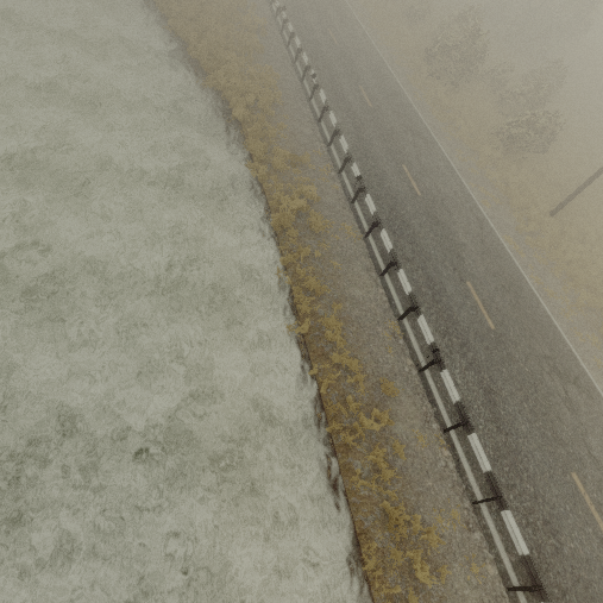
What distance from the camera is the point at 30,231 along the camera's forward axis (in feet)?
39.4

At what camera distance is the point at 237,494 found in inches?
369

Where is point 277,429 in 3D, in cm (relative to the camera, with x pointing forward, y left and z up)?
(1066, 70, -369)

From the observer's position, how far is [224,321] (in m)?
12.2

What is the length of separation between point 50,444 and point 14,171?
10106 millimetres

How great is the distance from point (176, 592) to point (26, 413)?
557cm

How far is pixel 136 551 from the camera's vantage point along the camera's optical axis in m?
8.04

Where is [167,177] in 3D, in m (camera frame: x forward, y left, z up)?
(15.29, 5.45, 4.94)

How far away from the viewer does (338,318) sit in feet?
42.9

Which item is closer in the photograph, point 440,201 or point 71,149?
point 71,149

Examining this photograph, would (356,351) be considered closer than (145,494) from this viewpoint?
No

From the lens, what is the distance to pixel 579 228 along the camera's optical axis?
21909 mm

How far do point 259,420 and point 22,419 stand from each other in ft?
19.7

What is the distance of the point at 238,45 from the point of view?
22.5 meters

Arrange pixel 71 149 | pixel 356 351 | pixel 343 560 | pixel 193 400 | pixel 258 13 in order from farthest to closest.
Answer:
pixel 258 13 → pixel 71 149 → pixel 356 351 → pixel 193 400 → pixel 343 560

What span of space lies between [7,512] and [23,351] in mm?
4002

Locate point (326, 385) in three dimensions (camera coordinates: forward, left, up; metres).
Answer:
(11.41, -0.73, -2.58)

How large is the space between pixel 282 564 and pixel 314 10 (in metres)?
34.2

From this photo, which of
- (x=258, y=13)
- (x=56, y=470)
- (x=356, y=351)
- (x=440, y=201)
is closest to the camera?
(x=56, y=470)

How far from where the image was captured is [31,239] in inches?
466

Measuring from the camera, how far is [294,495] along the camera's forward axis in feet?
32.1
